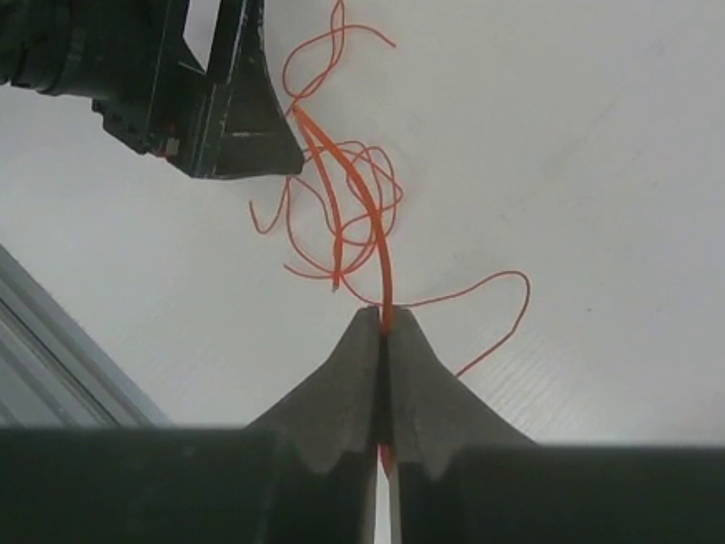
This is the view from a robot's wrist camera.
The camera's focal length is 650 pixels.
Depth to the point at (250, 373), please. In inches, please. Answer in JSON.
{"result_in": 18.8}
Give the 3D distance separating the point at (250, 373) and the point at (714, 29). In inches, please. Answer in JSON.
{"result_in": 16.7}
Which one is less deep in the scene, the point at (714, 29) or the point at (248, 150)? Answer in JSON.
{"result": "point at (248, 150)"}
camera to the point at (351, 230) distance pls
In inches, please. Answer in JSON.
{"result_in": 18.8}
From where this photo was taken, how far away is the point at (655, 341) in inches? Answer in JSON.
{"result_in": 17.9}
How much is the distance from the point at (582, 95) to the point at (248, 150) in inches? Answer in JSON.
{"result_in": 10.3}
